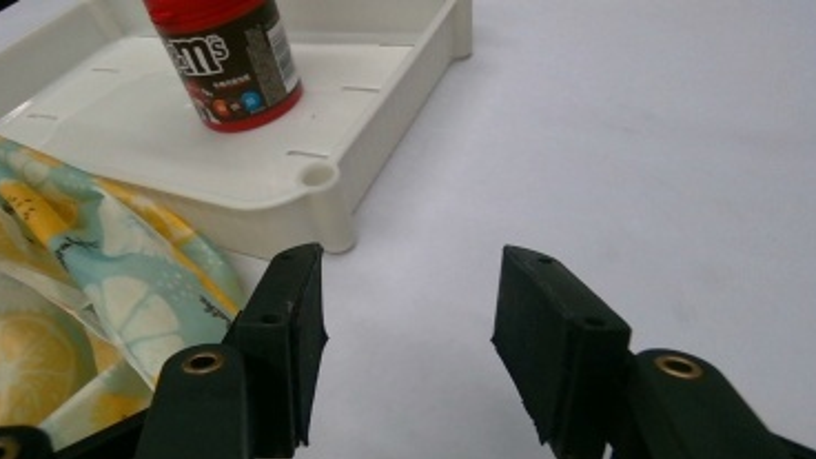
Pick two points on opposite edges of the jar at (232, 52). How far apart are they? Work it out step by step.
True size: about 6.0 cm
Endpoints: (178, 71), (286, 35)
Size in the image = sqrt((286 - 178)^2 + (71 - 35)^2) = 114 px
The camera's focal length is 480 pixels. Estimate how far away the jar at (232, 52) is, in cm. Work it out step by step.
Distance = focal length * true size / size in the image = 480 * 6.0 / 114 = 25.3 cm
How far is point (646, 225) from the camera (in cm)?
18.3
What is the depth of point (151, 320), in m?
0.13
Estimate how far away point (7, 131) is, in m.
0.34
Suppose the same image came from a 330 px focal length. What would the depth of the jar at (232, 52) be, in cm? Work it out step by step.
Distance = focal length * true size / size in the image = 330 * 6.0 / 114 = 17.4 cm
